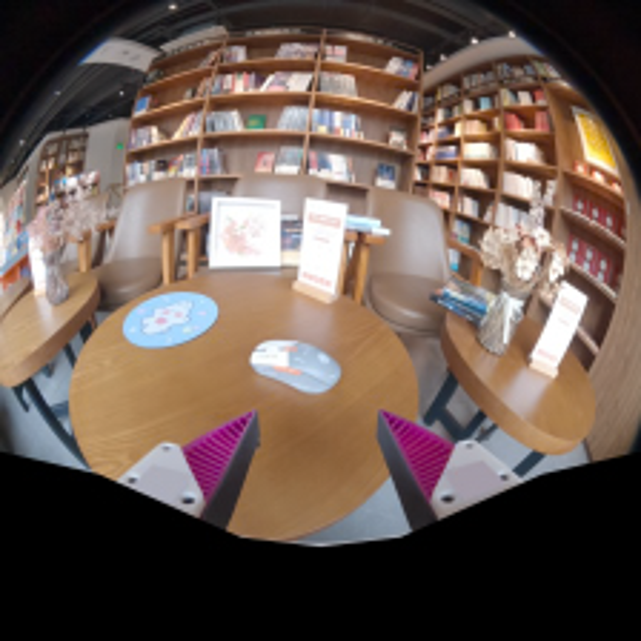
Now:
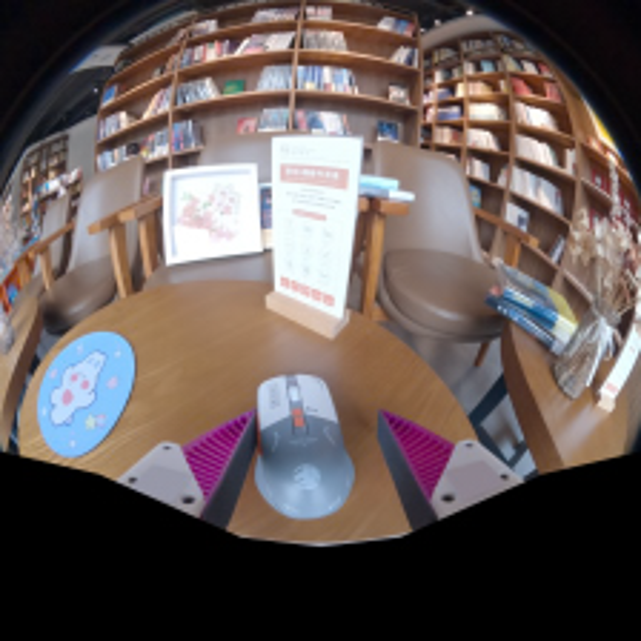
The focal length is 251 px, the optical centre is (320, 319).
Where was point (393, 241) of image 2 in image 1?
[378, 266]
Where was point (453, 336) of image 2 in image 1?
[416, 330]
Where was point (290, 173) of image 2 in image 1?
[313, 218]
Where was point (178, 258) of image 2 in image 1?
[219, 264]
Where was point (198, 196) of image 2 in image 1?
[236, 219]
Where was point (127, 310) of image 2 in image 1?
[201, 283]
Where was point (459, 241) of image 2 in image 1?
[433, 268]
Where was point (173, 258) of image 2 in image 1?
[215, 263]
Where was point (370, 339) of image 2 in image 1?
[349, 306]
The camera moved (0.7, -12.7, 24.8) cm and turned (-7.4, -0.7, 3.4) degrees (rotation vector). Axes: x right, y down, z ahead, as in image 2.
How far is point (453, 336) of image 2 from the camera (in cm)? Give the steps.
In image 1: (416, 330)
Lens distortion: too large to triangulate
Depth ≈ 55.3 cm
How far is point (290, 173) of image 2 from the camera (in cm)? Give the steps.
In image 1: (313, 218)
Lens distortion: too large to triangulate
Depth ≈ 22.4 cm
